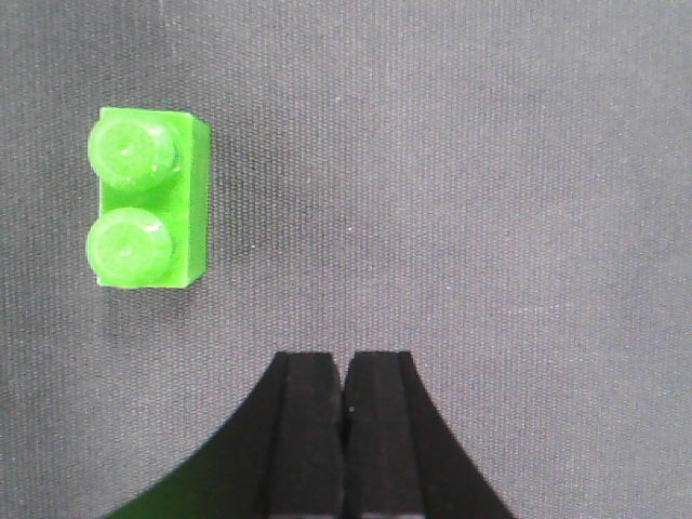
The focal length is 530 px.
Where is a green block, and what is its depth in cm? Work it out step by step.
Location: (147, 154)
Opposite edges: (144, 285), (150, 110)
Span in pixels = sqrt((150 - 144)^2 + (285 - 110)^2) = 175 px
Physical span: about 5.9 cm
Depth = focal length * physical span / span in pixels = 530 * 5.9 / 175 = 17.9 cm
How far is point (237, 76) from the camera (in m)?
0.22
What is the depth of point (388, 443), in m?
0.08
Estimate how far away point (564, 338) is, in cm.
23.3
